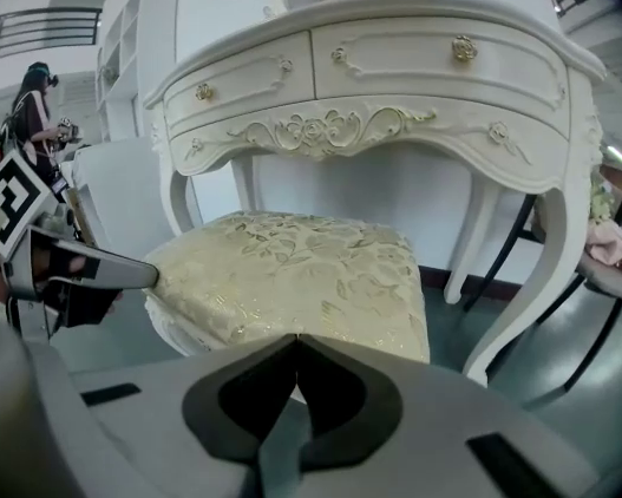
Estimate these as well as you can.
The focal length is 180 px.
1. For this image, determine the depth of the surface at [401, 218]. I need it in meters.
0.67 m.
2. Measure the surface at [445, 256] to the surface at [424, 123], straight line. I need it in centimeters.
68 cm.
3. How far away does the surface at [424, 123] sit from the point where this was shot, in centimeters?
18 cm.
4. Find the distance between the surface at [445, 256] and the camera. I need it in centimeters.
67 cm.
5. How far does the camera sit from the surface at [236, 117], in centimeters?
26 cm.
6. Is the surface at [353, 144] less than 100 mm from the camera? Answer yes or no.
No.
